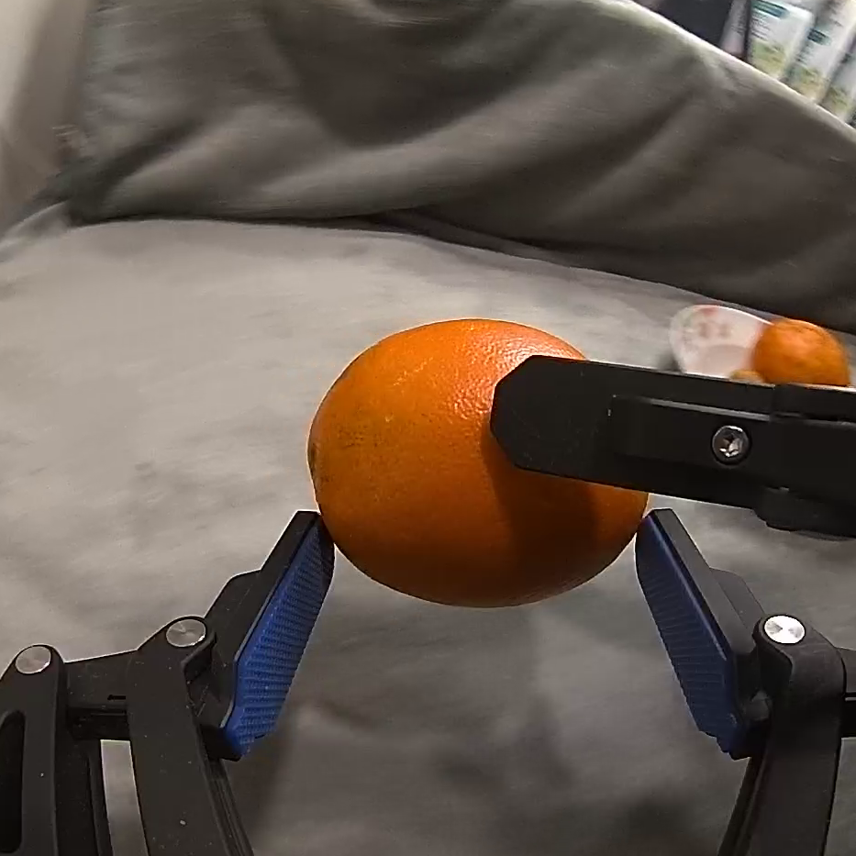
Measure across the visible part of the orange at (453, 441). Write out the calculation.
Physical span ~ 6.0 cm
Endpoints: (404, 332), (527, 602)
Span in pixels = sqrt((527 - 404)**2 + (602 - 332)**2) = 297 px
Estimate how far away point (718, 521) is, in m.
0.249
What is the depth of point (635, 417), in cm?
8.1
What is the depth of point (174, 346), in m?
0.230
